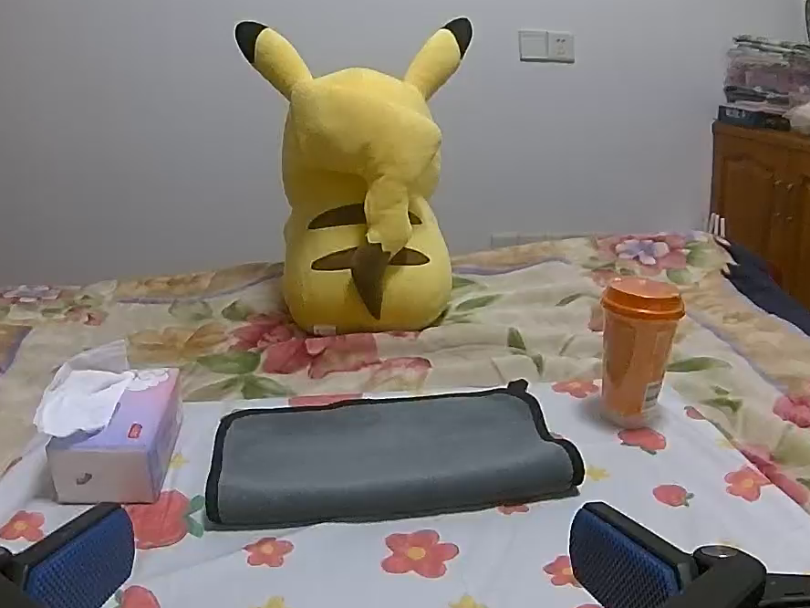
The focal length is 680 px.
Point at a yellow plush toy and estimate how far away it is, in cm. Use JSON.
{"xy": [368, 261], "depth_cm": 85.4}
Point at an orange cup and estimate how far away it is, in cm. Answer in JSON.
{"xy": [641, 310], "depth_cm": 58.3}
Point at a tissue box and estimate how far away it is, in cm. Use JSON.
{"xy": [119, 463], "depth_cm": 51.8}
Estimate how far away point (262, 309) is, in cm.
102.4
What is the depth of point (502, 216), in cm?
196.0
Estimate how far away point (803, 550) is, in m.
0.43
